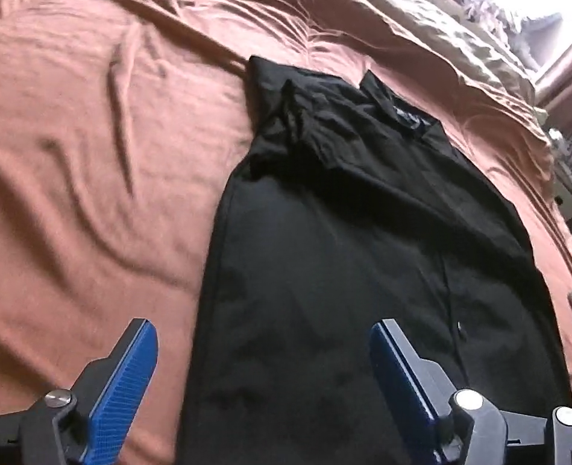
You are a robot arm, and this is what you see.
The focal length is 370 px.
1. Locate the rust-coloured bedsheet with one point. Answer "missing" if you can't see it.
(15,144)
2. Locate the black garment and estimate the distance from the camera (inches). Answer "missing" if you can't see it.
(353,253), 12.0 inches
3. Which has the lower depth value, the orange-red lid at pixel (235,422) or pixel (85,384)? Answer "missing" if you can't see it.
missing
